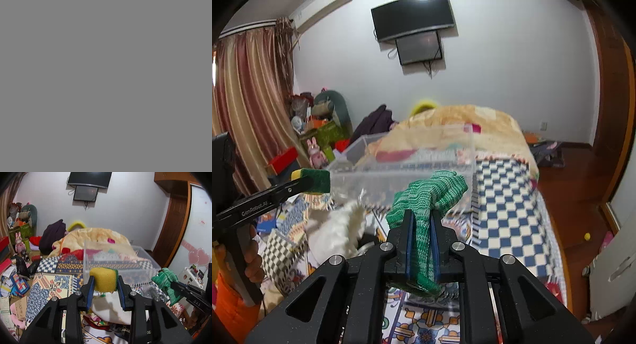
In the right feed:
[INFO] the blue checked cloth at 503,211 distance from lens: 8 inches
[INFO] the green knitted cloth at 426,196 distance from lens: 5 inches
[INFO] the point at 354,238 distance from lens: 7 inches
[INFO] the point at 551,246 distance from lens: 6 inches
